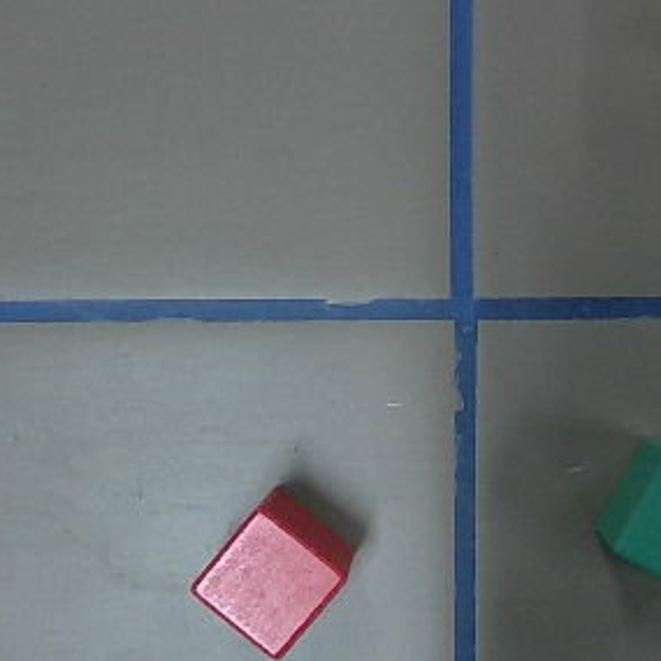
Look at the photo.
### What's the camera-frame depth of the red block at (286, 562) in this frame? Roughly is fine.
45 cm

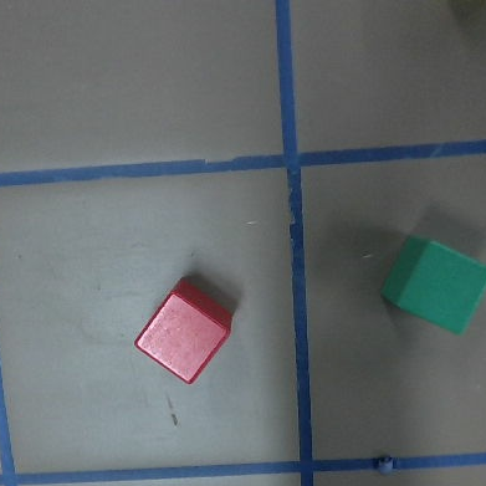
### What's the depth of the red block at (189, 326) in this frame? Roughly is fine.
39 cm

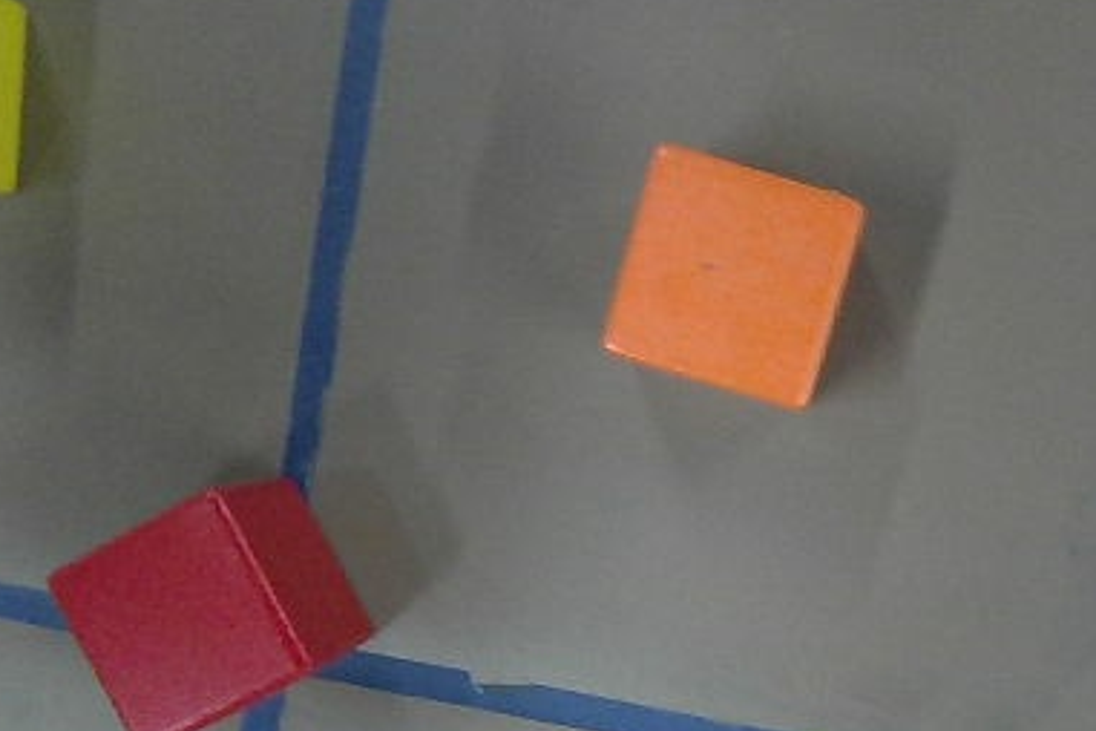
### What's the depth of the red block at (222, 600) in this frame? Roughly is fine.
31 cm

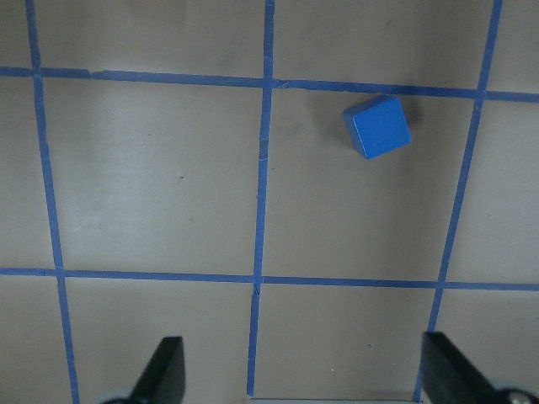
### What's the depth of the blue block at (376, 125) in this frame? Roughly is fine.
39 cm

